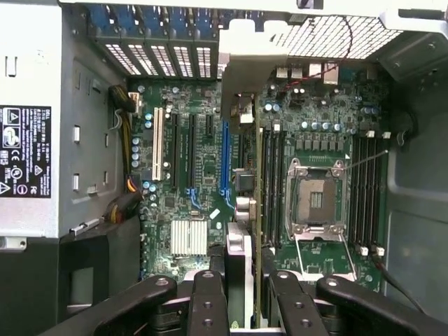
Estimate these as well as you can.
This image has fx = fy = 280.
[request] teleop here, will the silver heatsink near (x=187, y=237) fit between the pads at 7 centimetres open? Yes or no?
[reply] Yes
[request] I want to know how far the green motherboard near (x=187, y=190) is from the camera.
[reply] 32.9 centimetres
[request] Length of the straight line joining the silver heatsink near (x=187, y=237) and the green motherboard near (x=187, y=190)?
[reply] 5.8 centimetres
